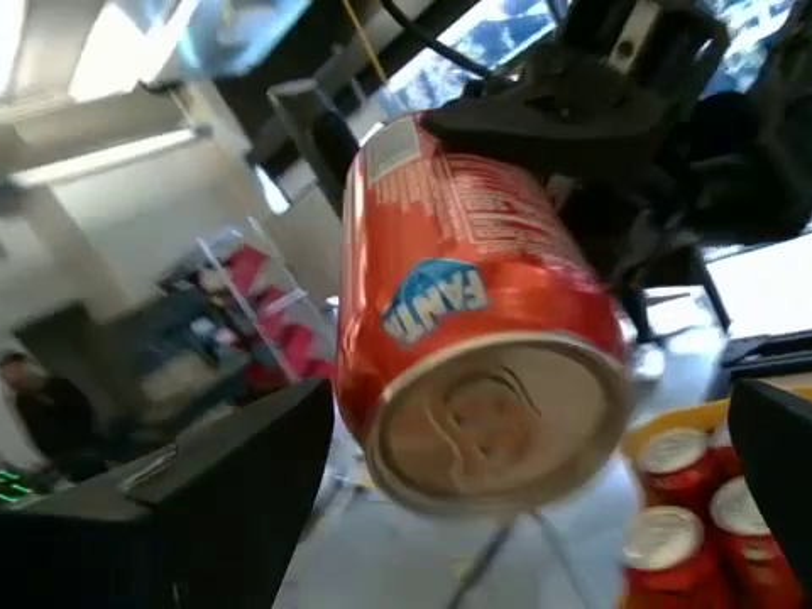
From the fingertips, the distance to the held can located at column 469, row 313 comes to 22 mm.
